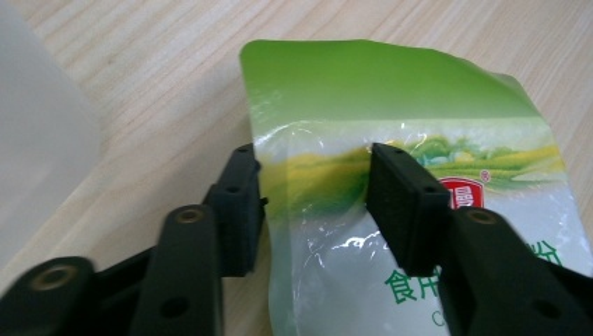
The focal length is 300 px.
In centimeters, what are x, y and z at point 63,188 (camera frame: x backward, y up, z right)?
(-10.4, -0.7, -8.0)

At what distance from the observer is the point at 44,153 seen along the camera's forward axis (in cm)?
10.3

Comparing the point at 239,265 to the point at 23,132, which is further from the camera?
the point at 23,132

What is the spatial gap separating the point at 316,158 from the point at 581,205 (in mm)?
165

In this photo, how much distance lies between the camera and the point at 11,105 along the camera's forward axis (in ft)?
0.34

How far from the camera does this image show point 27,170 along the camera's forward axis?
99 mm

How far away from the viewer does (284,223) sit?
0.10 meters

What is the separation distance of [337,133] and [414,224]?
0.04m

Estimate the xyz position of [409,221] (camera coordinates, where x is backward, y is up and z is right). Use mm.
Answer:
(-77, -14, 29)

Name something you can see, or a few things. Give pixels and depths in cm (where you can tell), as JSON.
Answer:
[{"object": "container", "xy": [34, 140], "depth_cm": 10.2}, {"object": "bag", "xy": [392, 90]}]

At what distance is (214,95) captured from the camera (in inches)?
4.86

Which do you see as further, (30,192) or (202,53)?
(202,53)

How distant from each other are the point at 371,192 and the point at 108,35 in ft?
0.38

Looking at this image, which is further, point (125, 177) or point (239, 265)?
point (125, 177)

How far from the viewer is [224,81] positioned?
0.411 feet

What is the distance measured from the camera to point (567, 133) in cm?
17.0

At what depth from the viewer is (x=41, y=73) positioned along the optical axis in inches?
4.25

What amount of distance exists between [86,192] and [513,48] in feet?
0.72
